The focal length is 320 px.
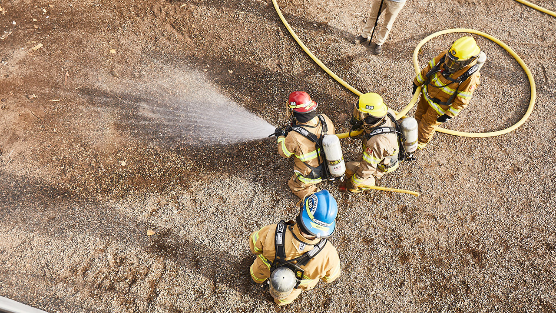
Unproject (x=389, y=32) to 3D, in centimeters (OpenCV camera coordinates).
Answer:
(262, -292, 747)

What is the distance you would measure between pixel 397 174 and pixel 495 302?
2.39 m

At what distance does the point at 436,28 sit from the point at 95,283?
29.6ft

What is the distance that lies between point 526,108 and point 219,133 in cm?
655

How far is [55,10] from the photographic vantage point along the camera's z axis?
7.38 metres

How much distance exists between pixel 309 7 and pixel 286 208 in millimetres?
5533

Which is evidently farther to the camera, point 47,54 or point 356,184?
point 47,54

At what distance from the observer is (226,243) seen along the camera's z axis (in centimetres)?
495

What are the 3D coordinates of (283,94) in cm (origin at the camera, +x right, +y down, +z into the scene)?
(11, -130, 669)

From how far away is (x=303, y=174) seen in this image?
15.8 ft

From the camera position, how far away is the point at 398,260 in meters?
4.99

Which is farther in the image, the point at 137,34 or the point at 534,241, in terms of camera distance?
the point at 137,34

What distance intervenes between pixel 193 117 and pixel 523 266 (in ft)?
20.2

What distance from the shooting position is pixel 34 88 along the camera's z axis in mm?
6195

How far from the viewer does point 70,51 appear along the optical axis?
6809 mm

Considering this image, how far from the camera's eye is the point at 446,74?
5.15 m

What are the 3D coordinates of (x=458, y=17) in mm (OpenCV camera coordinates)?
(4755, -3659, 8352)

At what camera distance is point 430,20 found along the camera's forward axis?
8227 millimetres

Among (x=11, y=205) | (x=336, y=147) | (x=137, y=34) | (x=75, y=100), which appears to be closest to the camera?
(x=336, y=147)

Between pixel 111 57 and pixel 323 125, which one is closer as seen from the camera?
pixel 323 125

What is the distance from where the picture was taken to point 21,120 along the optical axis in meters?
5.81

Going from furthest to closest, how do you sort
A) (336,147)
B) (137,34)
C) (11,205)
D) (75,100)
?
(137,34), (75,100), (11,205), (336,147)

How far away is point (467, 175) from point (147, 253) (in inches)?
226
